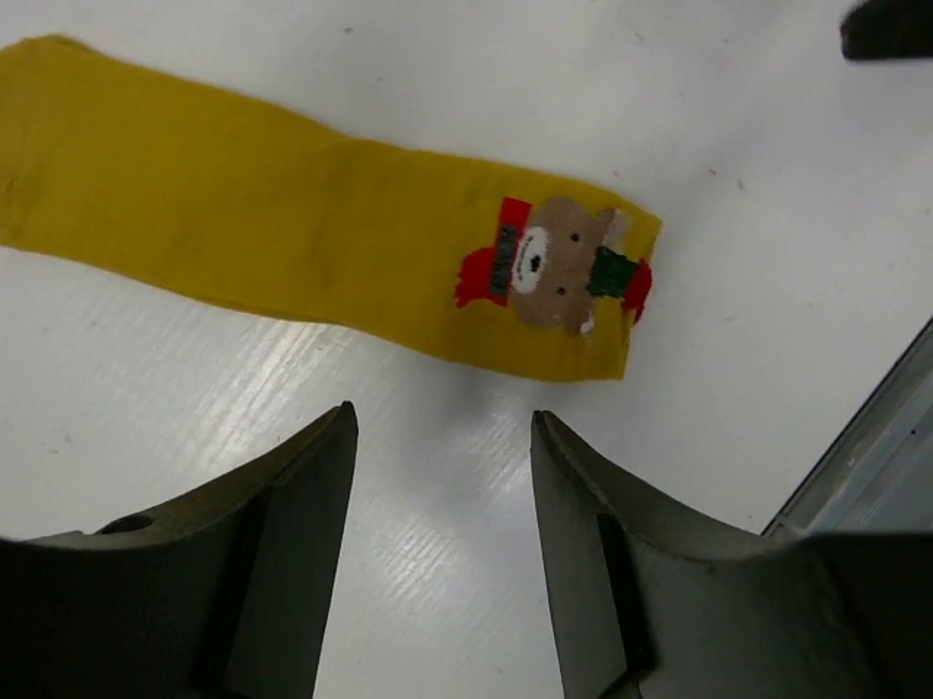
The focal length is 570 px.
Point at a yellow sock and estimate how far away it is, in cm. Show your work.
Pixel: (212, 195)
Edges: (283, 318), (335, 132)
Size in the image = √((335 - 283)² + (318 - 132)²) = 193 px
Actual size ≈ 7.8 cm
Depth = focal length · actual size / size in the image = 570 · 7.8 / 193 = 23.0 cm
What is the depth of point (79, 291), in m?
0.234
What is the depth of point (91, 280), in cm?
23.4
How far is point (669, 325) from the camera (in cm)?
25.2
